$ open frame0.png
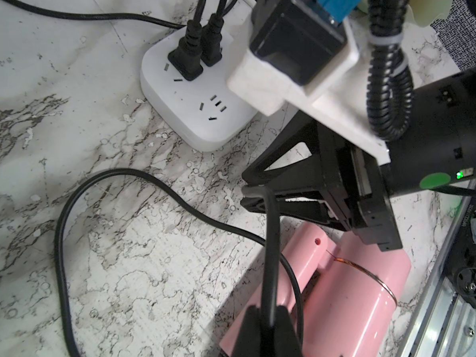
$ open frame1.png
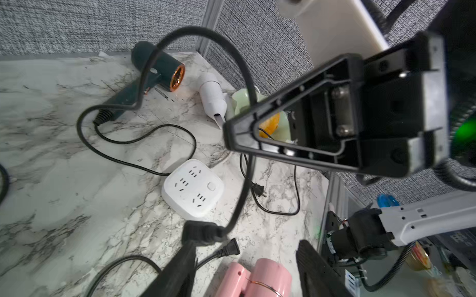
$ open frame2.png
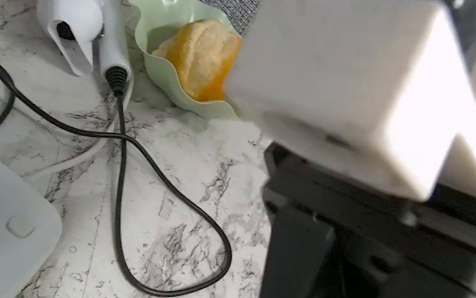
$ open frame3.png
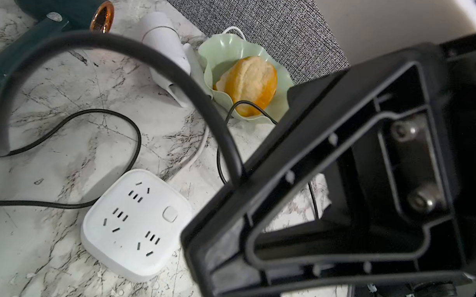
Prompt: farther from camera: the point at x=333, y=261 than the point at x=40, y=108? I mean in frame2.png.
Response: No

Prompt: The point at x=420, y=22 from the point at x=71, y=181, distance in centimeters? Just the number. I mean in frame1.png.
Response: 80.2

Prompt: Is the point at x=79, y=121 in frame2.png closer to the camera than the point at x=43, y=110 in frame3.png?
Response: No

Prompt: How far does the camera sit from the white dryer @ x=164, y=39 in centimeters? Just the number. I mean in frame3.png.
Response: 41.3

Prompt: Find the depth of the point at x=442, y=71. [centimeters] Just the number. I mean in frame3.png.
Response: 7.0

